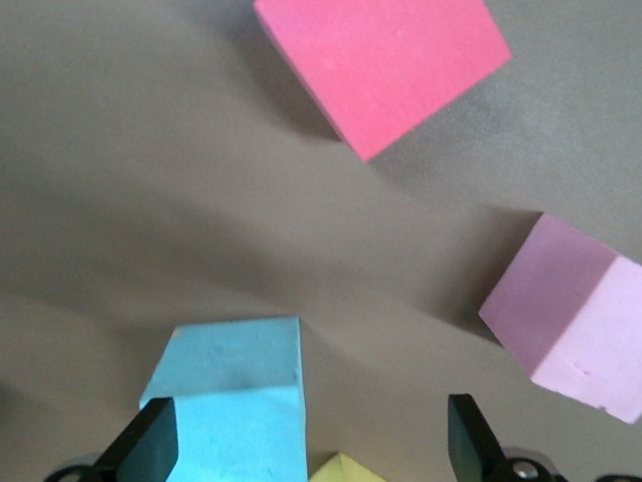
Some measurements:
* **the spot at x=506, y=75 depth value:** 20.4 centimetres.
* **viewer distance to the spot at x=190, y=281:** 22.7 centimetres.
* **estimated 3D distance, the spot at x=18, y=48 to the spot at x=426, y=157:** 17.6 centimetres.
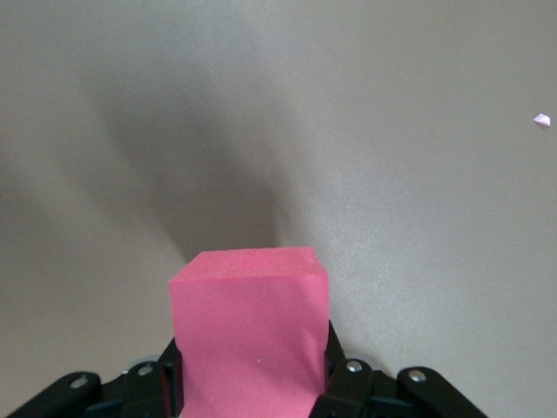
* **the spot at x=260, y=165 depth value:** 23.7 centimetres.
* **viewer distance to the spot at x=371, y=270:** 24.4 centimetres.
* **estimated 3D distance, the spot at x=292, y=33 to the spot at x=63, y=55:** 15.8 centimetres.
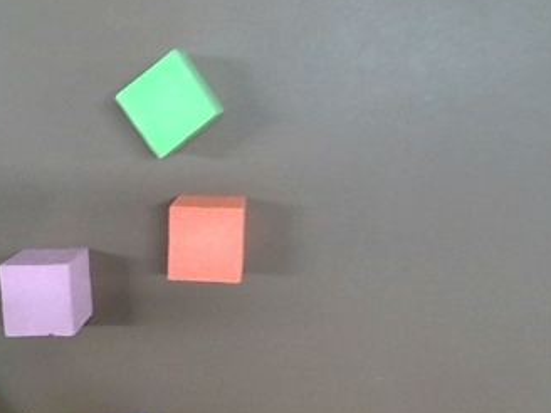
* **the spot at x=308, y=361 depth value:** 60.0 centimetres.
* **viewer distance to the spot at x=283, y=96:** 56.3 centimetres.
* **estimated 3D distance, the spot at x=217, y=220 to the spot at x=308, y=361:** 17.3 centimetres.
